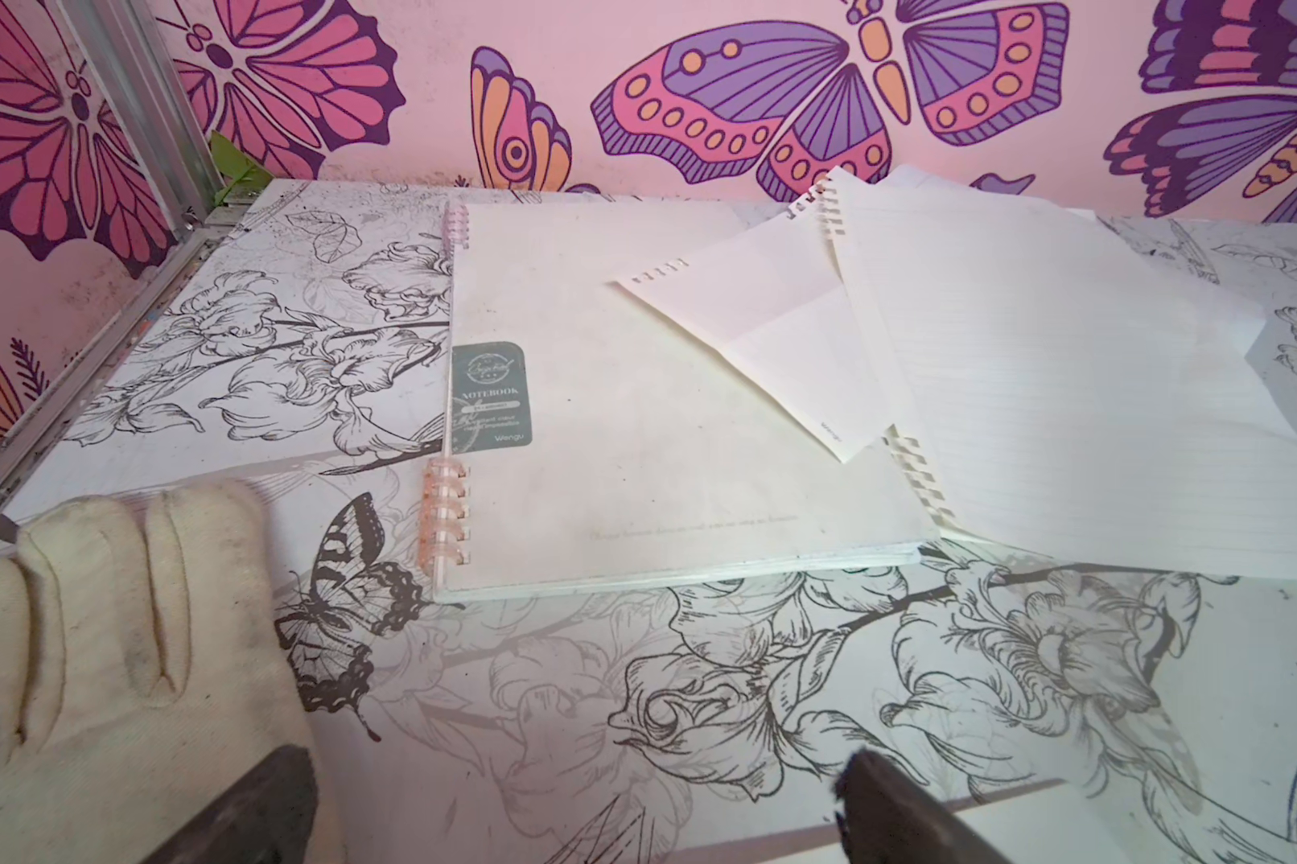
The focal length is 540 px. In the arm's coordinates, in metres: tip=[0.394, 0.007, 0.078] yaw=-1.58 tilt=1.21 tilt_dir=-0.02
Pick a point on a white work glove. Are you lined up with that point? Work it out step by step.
White work glove: at (82, 678)
Going straight down, the gripper lands at: (574, 854)
Offset right in the picture ~ -0.135 m
Offset up in the picture ~ 0.035 m
Picture right, in the arm's axes = (cos(yaw), sin(yaw)) = (cos(-1.58), sin(-1.58)) = (-0.009, -1.000)
Picture up, in the arm's axes = (-sin(yaw), cos(yaw)) = (1.000, -0.009)
Move = offset right * picture right + offset up * picture up = -0.135 * (-0.009, -1.000) + 0.035 * (1.000, -0.009) = (0.036, 0.135) m
New position = tip + move = (0.394, 0.007) + (0.036, 0.135) = (0.430, 0.142) m
Length of the move = sqrt(0.036**2 + 0.135**2) = 0.140 m
Lined up (within 0.02 m)? 0.140 >= 0.02, so no
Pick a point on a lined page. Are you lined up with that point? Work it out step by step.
Lined page: at (752, 293)
Going straight down, the gripper lands at: (574, 854)
Offset right in the picture ~ 0.097 m
Offset up in the picture ~ 0.242 m
Picture right, in the arm's axes = (cos(yaw), sin(yaw)) = (cos(-1.58), sin(-1.58)) = (-0.009, -1.000)
Picture up, in the arm's axes = (-sin(yaw), cos(yaw)) = (1.000, -0.009)
Move = offset right * picture right + offset up * picture up = 0.097 * (-0.009, -1.000) + 0.242 * (1.000, -0.009) = (0.241, -0.099) m
New position = tip + move = (0.394, 0.007) + (0.241, -0.099) = (0.635, -0.092) m
Length of the move = sqrt(0.241**2 + (-0.099)**2) = 0.261 m
Lined up (within 0.02 m)? 0.261 >= 0.02, so no
